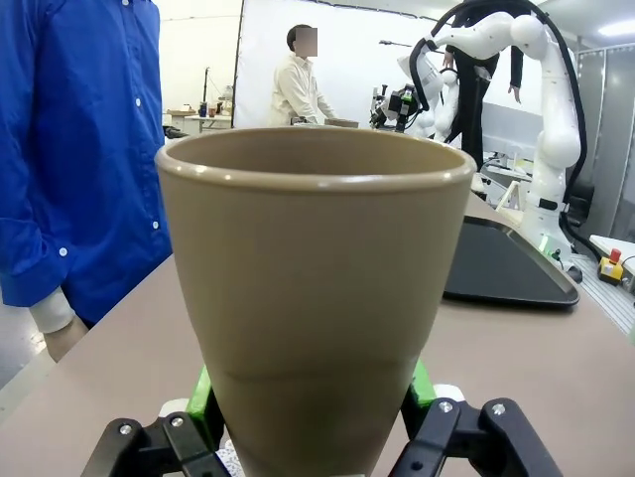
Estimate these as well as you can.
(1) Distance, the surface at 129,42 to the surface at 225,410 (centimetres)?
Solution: 59.7 centimetres.
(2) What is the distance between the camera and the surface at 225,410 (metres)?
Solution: 0.098 metres.
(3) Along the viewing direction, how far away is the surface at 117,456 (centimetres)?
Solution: 7.5 centimetres.
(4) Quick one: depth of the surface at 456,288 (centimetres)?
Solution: 41.4 centimetres.
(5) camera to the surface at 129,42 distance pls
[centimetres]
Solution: 47.0 centimetres.
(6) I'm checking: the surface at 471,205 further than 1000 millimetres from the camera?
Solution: No.
